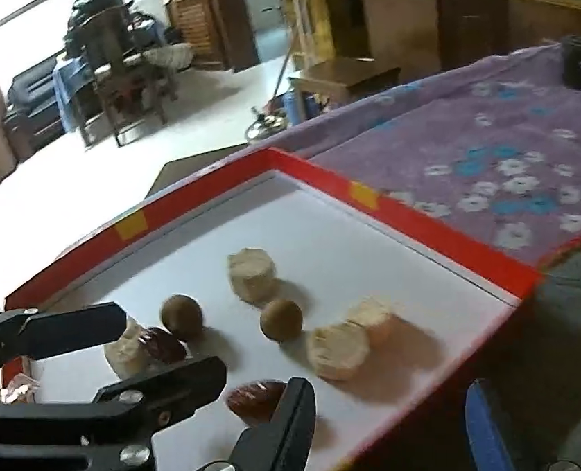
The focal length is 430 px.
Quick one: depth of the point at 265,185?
Somewhere near 36.5 cm.
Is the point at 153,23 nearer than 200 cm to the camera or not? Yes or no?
No.
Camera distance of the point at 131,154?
Depth: 277.1 cm.
